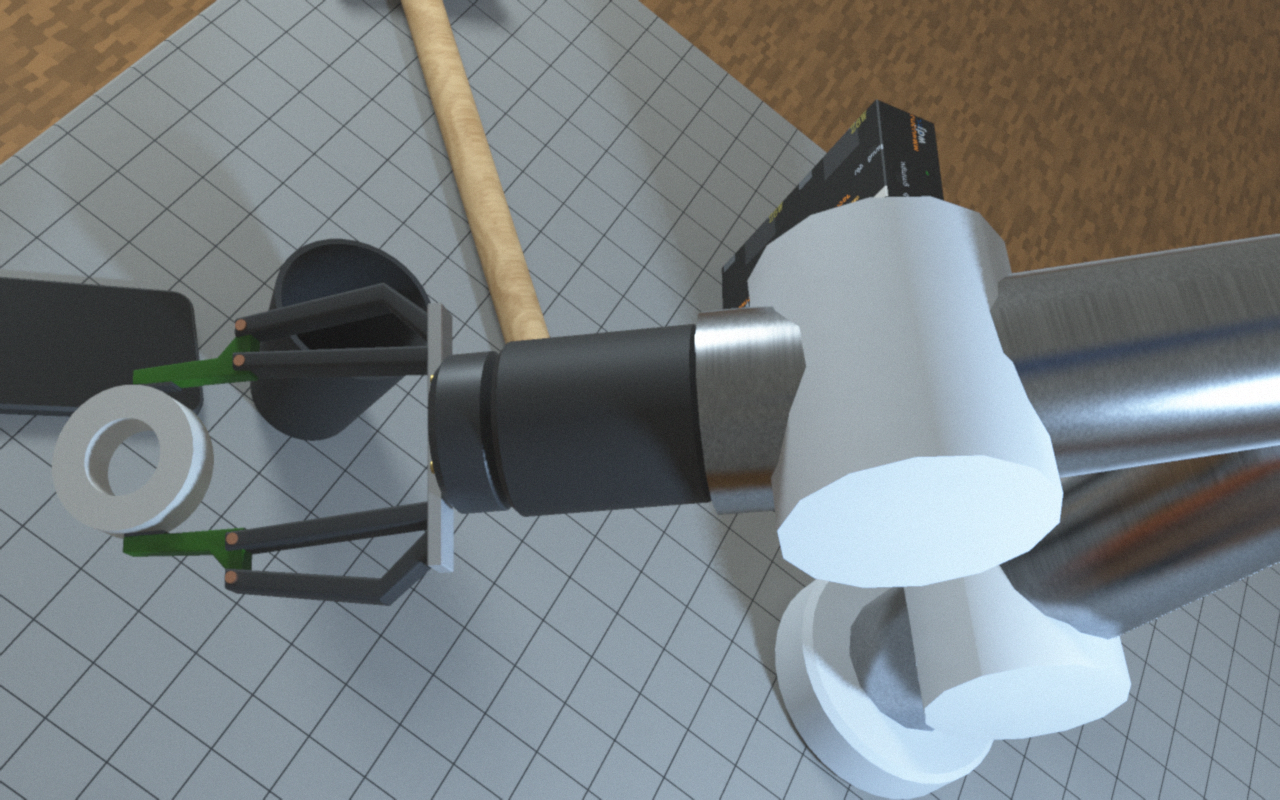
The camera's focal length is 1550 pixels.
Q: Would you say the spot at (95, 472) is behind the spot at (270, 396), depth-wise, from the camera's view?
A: No
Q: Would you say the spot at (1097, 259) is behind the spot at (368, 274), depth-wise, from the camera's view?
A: Yes
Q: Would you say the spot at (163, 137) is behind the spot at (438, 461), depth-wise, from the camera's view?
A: Yes
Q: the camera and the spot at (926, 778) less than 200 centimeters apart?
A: Yes
